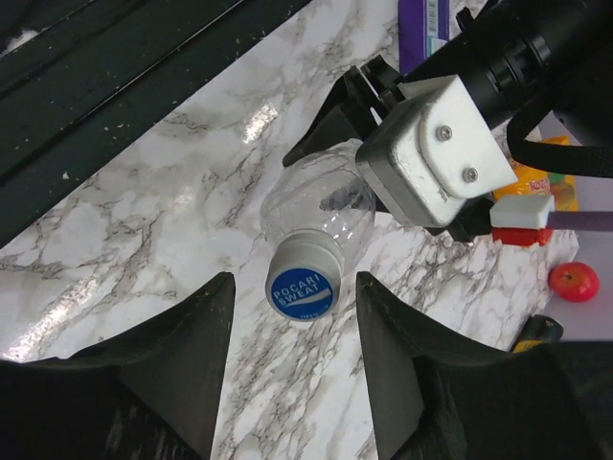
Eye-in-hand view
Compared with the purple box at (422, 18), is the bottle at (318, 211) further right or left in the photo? left
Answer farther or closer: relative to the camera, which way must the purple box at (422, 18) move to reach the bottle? closer
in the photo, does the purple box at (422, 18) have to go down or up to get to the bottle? down
